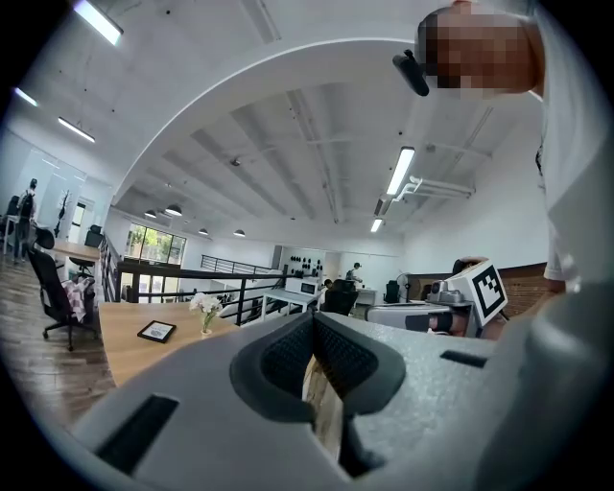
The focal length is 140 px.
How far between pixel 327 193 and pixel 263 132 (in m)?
2.240

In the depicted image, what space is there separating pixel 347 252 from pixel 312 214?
2.188 meters

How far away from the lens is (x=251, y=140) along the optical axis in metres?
2.419

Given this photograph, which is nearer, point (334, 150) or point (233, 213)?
point (334, 150)

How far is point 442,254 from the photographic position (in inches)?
113.29

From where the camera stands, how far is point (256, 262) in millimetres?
6208

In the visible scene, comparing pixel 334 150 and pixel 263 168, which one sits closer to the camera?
pixel 334 150

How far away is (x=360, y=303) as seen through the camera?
17.809ft

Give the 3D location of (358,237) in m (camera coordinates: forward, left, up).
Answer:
(5.842, -2.068, 0.299)

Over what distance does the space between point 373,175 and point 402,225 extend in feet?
10.186

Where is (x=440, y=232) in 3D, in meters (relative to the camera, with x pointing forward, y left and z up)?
(3.034, -3.485, 0.316)

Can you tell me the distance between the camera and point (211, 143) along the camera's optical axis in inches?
105.15

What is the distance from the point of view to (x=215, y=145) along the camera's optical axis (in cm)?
274.8

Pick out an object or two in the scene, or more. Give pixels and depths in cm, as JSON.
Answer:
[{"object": "flowers", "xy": [205, 305], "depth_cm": 52.7}]

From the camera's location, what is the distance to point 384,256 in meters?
5.523

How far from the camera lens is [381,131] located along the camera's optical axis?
1.861 metres

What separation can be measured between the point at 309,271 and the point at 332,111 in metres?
5.281

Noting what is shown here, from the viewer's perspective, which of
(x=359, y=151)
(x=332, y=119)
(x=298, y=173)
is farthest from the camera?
(x=298, y=173)
